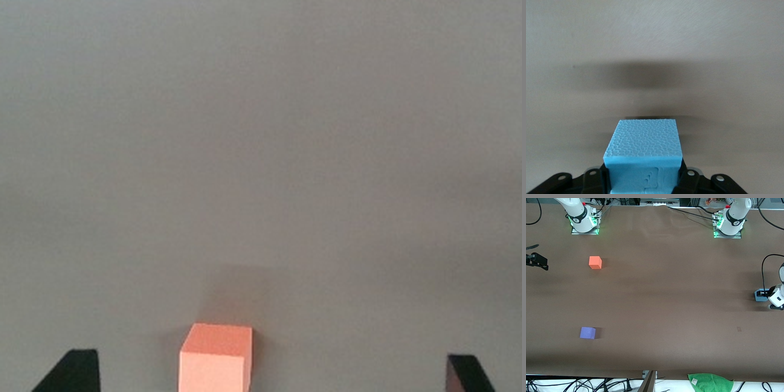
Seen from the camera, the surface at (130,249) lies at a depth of 603 millimetres.
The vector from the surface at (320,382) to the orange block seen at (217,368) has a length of 122 millimetres.
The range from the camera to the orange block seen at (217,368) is 564 millimetres.
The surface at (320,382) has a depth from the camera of 622 millimetres.
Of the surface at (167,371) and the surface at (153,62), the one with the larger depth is the surface at (167,371).
